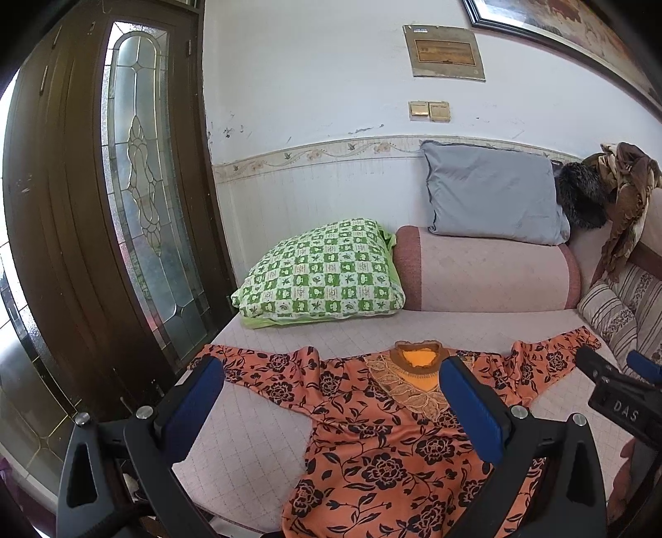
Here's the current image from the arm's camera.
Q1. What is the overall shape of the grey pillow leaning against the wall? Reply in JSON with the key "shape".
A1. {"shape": "rectangular"}

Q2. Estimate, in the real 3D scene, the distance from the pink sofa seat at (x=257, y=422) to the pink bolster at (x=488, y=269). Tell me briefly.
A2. From the pink sofa seat at (x=257, y=422) to the pink bolster at (x=488, y=269) it is 86.9 cm.

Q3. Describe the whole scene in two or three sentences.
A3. An orange garment with a dark floral print is spread out on a pale, quilted-looking seat, with black and blue gripper parts in the foreground. Behind it are a green and white pillow, a grey pillow and a pink bolster against a white wall. A dark wooden door with decorative glass stands on the left, and some bunched fabric hangs on the right.

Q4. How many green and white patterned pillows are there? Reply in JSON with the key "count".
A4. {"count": 1}

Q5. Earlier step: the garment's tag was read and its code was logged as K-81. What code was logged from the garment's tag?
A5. The code was K-81.

